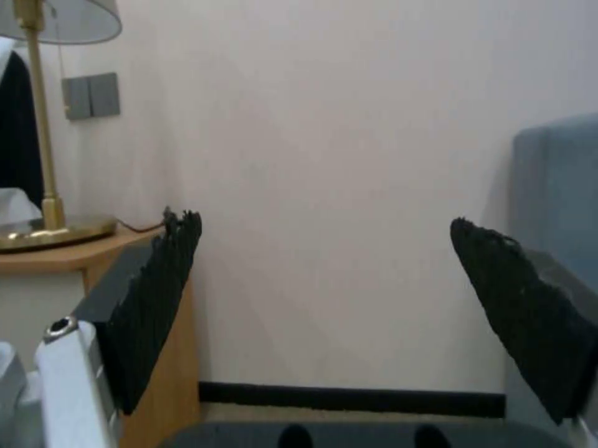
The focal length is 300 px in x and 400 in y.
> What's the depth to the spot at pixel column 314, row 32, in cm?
Somewhere near 79.0 cm.
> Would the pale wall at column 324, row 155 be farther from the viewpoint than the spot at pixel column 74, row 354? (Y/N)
Y.
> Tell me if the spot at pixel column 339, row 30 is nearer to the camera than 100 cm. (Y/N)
Y.
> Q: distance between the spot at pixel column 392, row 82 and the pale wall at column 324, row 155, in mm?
It comes to 223 mm.
